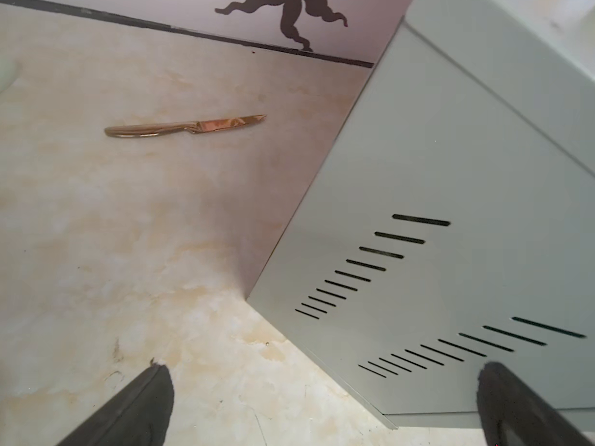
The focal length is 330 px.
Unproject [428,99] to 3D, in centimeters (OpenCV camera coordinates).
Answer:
(4.9, -4.3, 11.4)

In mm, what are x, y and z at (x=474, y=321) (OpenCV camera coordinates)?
(98, 51, 176)

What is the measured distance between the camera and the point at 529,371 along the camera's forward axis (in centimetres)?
17.6

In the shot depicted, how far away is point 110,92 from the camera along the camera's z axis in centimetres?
44.9

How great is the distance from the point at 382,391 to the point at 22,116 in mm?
491

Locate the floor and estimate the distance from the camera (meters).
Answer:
(53, 249), 0.351 meters

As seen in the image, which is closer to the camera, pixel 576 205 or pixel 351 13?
pixel 576 205

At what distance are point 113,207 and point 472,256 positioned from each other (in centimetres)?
37.6

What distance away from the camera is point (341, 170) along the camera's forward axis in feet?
0.534

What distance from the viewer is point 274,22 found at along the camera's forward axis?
59.2 cm

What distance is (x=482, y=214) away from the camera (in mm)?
131

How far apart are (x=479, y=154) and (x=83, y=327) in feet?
1.191

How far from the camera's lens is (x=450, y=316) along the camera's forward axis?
0.610 ft

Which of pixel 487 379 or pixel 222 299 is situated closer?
pixel 487 379

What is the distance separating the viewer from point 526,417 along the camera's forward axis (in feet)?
0.241

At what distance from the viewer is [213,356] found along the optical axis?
1.149ft

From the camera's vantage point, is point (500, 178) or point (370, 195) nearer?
point (500, 178)

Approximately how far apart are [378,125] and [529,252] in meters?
0.080
